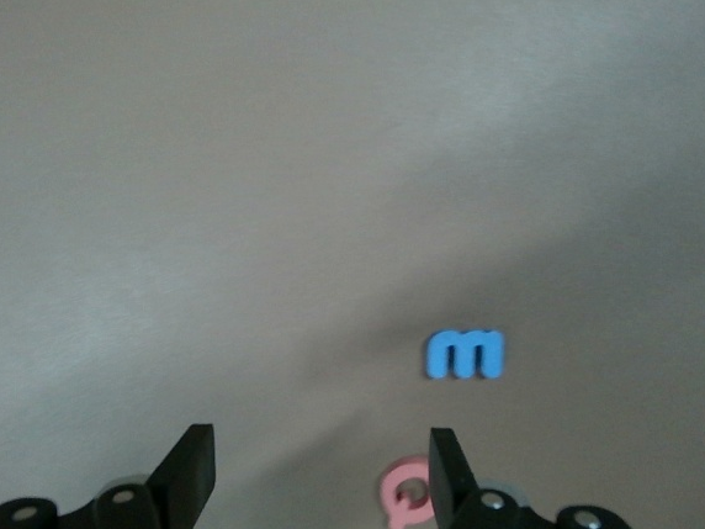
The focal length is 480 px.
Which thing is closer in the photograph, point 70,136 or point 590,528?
point 590,528

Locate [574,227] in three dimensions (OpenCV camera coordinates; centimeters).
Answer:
(11.1, -1.8, 23.8)

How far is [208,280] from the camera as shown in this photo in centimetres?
23.7

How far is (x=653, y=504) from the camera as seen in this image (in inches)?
9.59

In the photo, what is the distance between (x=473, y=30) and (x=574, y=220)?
10.5cm

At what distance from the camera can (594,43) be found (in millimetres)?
234

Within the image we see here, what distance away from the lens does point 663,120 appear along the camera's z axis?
0.236 m

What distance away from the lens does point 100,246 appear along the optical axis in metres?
0.236

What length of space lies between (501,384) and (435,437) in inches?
4.29

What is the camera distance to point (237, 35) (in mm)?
232

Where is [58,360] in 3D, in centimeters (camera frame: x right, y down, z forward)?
(-14.9, 4.9, 23.8)

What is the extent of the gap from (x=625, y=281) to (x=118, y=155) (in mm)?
259

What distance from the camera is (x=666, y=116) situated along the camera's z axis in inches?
9.31

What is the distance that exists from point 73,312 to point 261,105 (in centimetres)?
14.0

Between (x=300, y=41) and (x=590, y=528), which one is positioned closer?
(x=590, y=528)

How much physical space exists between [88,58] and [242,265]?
0.406 ft

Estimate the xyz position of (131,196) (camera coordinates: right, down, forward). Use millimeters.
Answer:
(-109, -33, 235)

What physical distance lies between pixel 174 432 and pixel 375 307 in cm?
12.1

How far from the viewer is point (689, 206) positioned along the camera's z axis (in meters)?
0.238

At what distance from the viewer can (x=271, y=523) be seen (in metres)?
0.243
